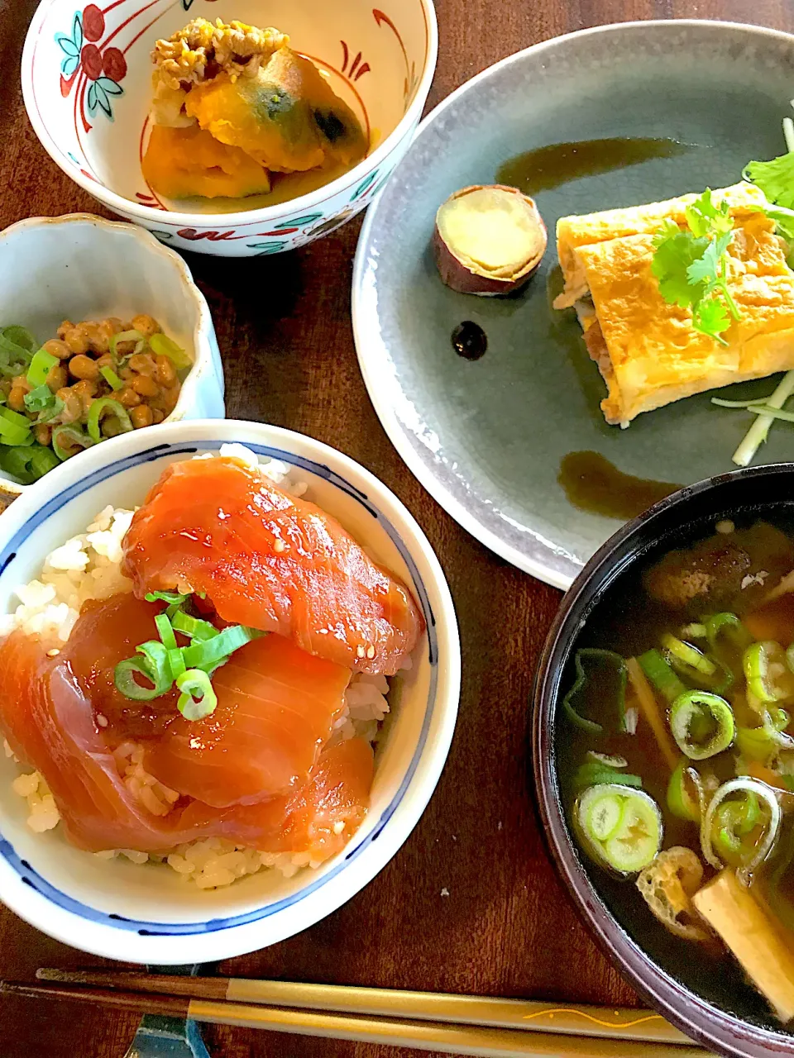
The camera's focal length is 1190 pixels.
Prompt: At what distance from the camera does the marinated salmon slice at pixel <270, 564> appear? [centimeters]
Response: About 25.2 centimeters

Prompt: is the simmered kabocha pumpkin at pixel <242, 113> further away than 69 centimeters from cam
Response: Nope

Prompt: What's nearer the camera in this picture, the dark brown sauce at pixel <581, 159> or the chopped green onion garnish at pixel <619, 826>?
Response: The chopped green onion garnish

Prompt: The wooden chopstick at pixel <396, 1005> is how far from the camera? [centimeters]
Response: About 28.6 centimeters

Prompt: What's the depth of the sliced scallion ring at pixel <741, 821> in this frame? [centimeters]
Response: About 27.7 centimeters

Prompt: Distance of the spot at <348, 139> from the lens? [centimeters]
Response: About 32.3 centimeters

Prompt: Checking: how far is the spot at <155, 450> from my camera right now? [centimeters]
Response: About 27.4 centimeters

